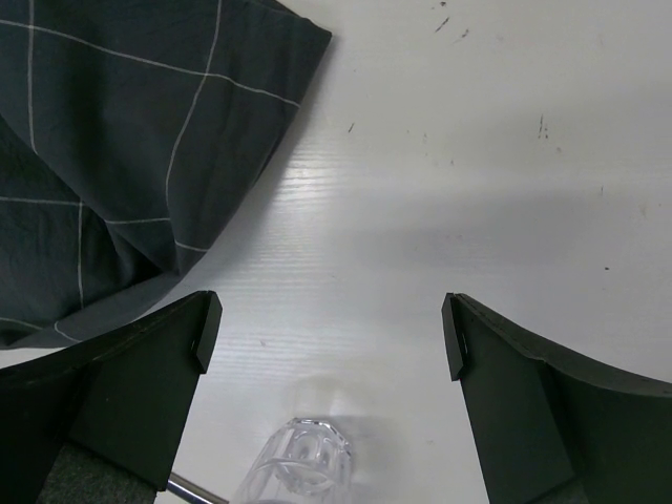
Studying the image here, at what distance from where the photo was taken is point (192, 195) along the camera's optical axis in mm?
219

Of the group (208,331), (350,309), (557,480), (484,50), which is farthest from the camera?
(350,309)

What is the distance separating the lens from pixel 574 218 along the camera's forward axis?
257 mm

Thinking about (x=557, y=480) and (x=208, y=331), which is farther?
(x=208, y=331)

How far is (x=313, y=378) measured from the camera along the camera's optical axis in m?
0.295

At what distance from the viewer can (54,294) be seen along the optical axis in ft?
0.750

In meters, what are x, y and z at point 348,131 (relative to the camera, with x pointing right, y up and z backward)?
(0.002, 0.074, -0.260)

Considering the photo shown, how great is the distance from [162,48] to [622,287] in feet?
1.021

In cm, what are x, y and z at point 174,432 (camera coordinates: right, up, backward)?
(-5.0, -5.3, -11.9)

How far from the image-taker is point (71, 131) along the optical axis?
0.214 metres

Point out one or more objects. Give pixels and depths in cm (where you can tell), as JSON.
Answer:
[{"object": "cloth", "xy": [116, 158], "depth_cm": 22.4}, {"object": "glass", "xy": [299, 467]}]

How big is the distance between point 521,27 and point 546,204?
4.16 inches

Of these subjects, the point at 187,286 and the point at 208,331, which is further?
the point at 187,286

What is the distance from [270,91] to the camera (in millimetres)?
232

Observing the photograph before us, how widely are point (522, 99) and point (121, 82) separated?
23.0 centimetres

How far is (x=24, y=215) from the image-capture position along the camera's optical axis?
214 mm

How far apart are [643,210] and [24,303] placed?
1.215 feet

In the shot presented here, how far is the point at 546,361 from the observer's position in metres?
0.084
